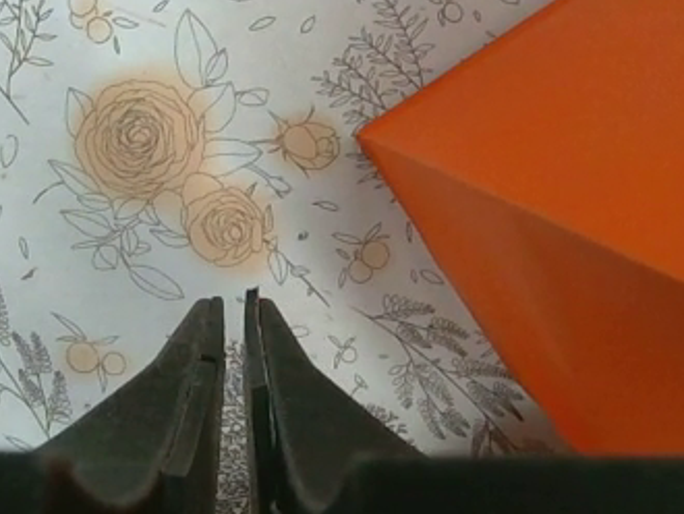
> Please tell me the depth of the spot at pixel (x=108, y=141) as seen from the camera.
262 millimetres
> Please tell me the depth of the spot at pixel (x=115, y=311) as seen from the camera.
274 millimetres
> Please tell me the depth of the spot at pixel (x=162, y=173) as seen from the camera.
267 millimetres
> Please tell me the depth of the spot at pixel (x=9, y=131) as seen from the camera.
255 millimetres
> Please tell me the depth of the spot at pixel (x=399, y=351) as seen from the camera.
295 millimetres
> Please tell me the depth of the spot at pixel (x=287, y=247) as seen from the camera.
280 millimetres
